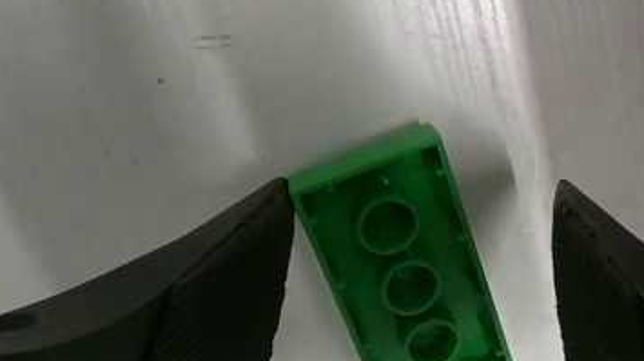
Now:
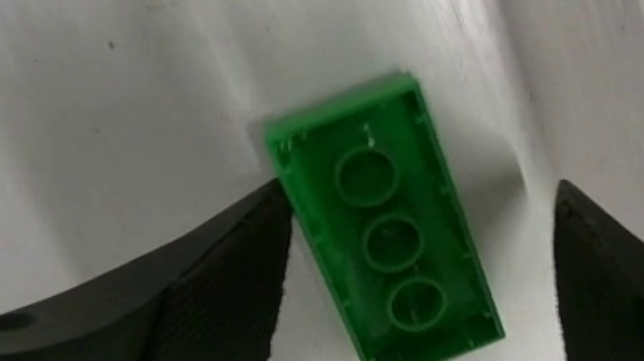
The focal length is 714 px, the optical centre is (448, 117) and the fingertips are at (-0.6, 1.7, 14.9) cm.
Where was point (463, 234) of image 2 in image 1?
[478, 279]
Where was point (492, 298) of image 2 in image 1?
[504, 337]
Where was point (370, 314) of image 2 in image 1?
[387, 355]
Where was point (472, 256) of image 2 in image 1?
[486, 298]
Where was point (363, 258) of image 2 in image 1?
[382, 302]
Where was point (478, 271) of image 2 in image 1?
[491, 312]
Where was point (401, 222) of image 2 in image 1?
[419, 268]
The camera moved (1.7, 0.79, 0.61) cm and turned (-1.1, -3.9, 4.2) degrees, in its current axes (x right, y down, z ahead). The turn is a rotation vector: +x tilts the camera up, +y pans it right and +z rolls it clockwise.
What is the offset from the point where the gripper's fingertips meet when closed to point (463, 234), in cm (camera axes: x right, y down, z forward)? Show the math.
Same point in image 1: (478, 279)
Lens distortion: small
With the camera's turn undone = (478, 279) rotated by (1.1, 3.9, -4.2) degrees = (538, 261)
Parallax in x = 538 - 463 = 75 px
Pixels from centre = 538 - 448 = 90 px
Depth = (focal length * move right - pixels from centre * move ahead) / parallax = (714 * 1.7 - 90 * 0.61) / 75 = (1213.8 - 54.9) / 75 = 1158.9 / 75 = 15.5 cm
Right of the camera = (x - centre x) * depth / focal length = (463 - 448) * 15.5 / 714 = 0.3 cm
Down from the camera = (y - centre y) * depth / focal length = (234 - 117) * 15.5 / 714 = 2.5 cm
From the fingertips = (right, down, depth) - fingertips = (0.3, 2.5, 15.5) - (-0.6, 1.7, 14.9) = (0.9, 0.8, 0.6) cm
Would closing now pinch that exact spot? yes
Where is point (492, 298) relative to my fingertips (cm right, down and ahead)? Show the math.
Same point in image 1: (504, 337)
Lens distortion: small
With the camera's turn undone = (504, 337) rotated by (1.1, 3.9, -4.2) degrees = (568, 317)
Parallax in x = 568 - 492 = 76 px
Pixels from centre = 568 - 448 = 120 px
Depth = (focal length * move right - pixels from centre * move ahead) / parallax = (714 * 1.7 - 120 * 0.61) / 76 = (1213.8 - 73.2) / 76 = 1140.6 / 76 = 15.0 cm
Right of the camera = (x - centre x) * depth / focal length = (492 - 448) * 15.0 / 714 = 0.9 cm
Down from the camera = (y - centre y) * depth / focal length = (298 - 117) * 15.0 / 714 = 3.8 cm
From the fingertips = (right, down, depth) - fingertips = (0.9, 3.8, 15.0) - (-0.6, 1.7, 14.9) = (1.5, 2.1, 0.1) cm
Would closing now pinch that exact spot? maybe
